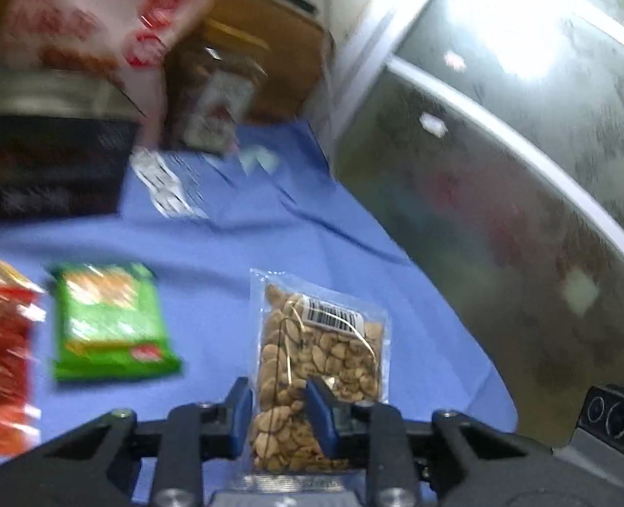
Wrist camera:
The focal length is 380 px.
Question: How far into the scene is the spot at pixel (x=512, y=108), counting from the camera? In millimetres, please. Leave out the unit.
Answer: 483

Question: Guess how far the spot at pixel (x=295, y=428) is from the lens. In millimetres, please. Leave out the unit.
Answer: 136

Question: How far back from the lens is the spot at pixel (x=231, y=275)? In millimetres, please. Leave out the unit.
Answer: 271

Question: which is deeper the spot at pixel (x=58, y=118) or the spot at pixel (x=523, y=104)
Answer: spot at pixel (x=523, y=104)

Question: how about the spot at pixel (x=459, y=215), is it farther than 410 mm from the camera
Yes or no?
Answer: Yes

